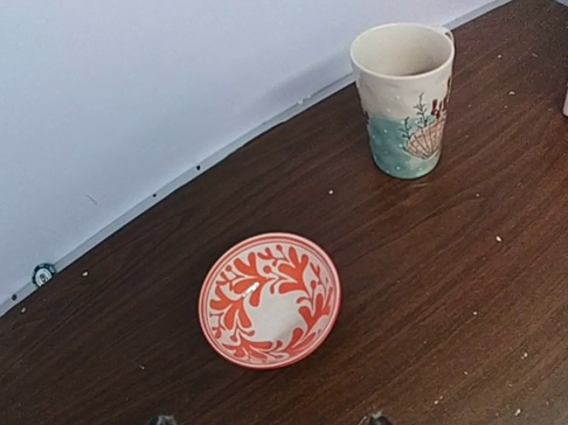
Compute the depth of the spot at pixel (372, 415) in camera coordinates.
27.8 centimetres
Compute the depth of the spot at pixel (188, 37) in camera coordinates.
39.7 centimetres
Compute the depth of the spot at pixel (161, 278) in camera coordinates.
40.4 centimetres
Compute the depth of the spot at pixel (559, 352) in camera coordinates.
26.1 centimetres
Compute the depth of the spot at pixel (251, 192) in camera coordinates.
44.3 centimetres
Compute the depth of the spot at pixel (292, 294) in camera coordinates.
33.9 centimetres
